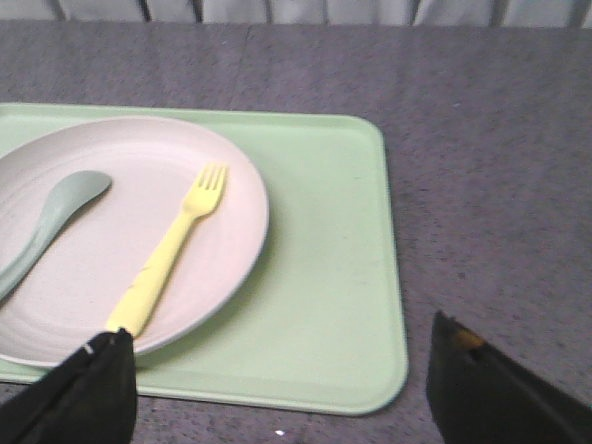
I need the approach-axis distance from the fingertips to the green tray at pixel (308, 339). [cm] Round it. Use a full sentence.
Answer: The remaining forward travel before the fingers are even with the green tray at pixel (308, 339) is 16 centimeters.
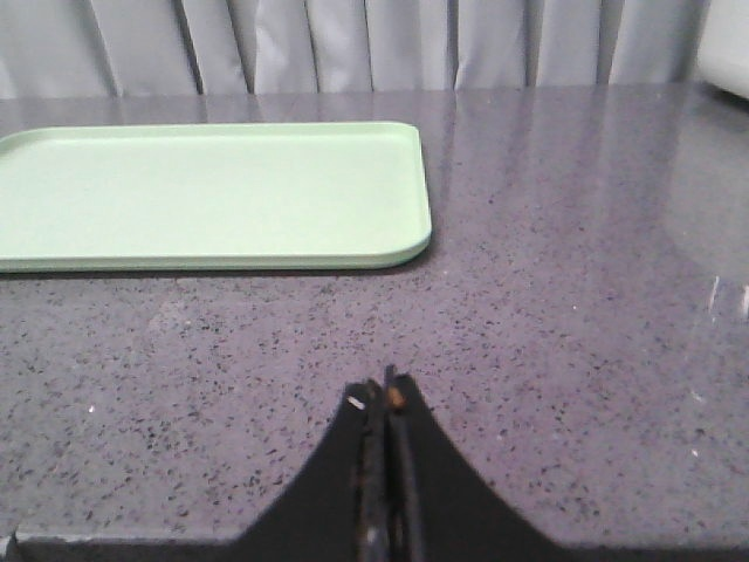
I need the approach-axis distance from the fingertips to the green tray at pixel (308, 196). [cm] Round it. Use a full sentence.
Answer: The remaining forward travel before the fingers are even with the green tray at pixel (308, 196) is 30 centimeters.
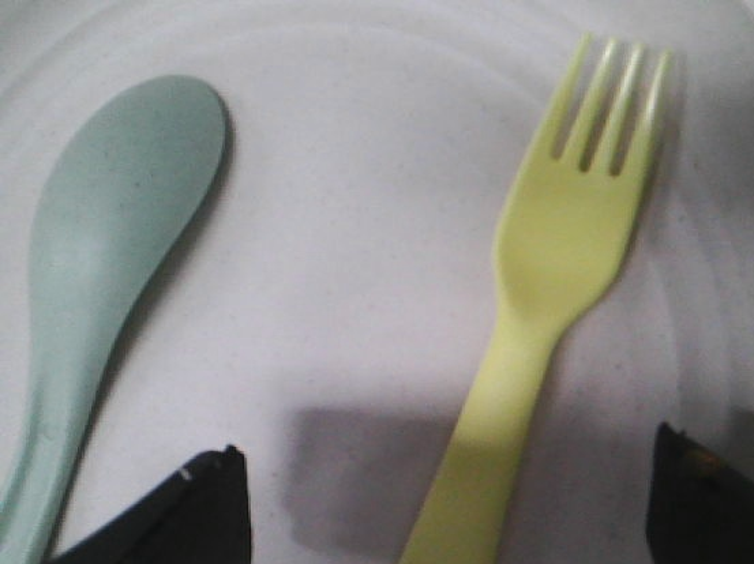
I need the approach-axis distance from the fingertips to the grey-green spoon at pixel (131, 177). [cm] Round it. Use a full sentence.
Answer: The remaining forward travel before the fingers are even with the grey-green spoon at pixel (131, 177) is 5 centimeters.
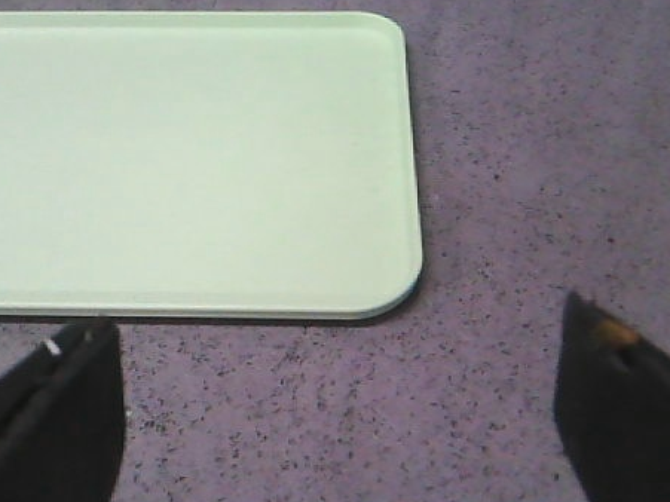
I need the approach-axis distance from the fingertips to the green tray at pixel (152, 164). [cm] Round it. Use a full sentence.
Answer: The remaining forward travel before the fingers are even with the green tray at pixel (152, 164) is 28 centimeters.
